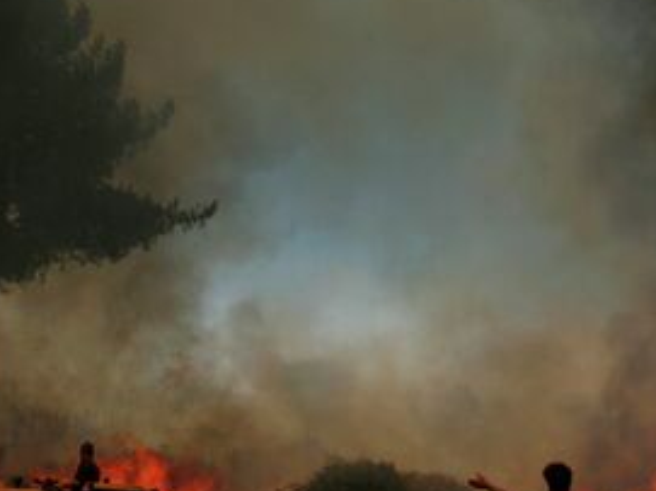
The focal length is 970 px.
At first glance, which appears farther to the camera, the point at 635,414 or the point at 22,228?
the point at 635,414

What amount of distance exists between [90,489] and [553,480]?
26.7 ft

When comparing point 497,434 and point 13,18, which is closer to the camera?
point 13,18

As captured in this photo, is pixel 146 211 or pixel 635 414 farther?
pixel 635 414

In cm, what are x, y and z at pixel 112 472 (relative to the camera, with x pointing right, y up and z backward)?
(-701, -739, -3202)

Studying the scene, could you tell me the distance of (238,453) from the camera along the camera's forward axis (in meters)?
36.7

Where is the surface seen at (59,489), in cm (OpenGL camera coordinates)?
(-427, -387, -1564)

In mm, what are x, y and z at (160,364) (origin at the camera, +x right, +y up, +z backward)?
(-6843, -4834, -40066)

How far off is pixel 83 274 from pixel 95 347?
10.0 feet

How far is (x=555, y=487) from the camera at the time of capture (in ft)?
32.8

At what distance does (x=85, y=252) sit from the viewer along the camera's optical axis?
32147mm

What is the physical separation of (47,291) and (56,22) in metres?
11.2

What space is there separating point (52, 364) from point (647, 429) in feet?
78.6

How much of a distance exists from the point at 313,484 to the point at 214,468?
7871 mm

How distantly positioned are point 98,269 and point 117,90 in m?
9.04

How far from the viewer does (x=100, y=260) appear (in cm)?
3261

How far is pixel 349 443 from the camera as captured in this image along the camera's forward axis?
138ft

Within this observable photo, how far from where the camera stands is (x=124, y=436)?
36935 mm

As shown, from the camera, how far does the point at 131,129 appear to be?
33.3 metres

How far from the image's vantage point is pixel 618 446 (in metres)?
40.1

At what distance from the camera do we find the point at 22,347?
3746 centimetres
